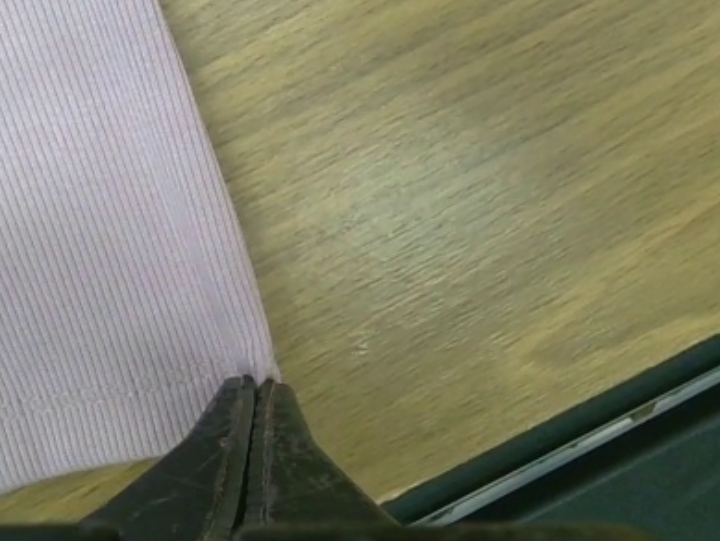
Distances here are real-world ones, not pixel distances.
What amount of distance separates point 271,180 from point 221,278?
0.074 ft

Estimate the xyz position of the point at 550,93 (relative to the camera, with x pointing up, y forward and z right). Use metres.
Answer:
(0.037, 0.161, 0.040)

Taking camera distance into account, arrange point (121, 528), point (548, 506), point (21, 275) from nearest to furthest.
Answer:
point (121, 528)
point (21, 275)
point (548, 506)

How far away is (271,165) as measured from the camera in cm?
14.9

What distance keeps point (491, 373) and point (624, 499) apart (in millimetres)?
55

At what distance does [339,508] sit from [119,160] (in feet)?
0.291

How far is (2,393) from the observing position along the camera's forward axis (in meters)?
0.142

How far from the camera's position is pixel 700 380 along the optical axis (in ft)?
0.627

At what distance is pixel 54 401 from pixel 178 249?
0.136 ft

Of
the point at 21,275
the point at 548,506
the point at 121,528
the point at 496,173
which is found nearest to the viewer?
the point at 121,528

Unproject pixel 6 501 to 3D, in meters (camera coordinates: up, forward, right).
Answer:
(-0.050, 0.149, -0.077)

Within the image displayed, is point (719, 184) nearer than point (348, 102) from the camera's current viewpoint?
No

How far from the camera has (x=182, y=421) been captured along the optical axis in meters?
0.152

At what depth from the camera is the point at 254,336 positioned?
0.153 meters

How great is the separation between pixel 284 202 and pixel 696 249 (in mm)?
99

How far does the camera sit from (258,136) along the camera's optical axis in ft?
0.483

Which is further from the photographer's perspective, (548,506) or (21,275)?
(548,506)

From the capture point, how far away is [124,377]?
148mm

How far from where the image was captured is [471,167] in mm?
160

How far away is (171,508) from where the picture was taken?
0.259 ft

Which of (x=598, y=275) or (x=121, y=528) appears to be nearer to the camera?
(x=121, y=528)

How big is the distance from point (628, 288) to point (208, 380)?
100 millimetres

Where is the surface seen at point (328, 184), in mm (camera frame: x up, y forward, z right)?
(18, 153, -7)
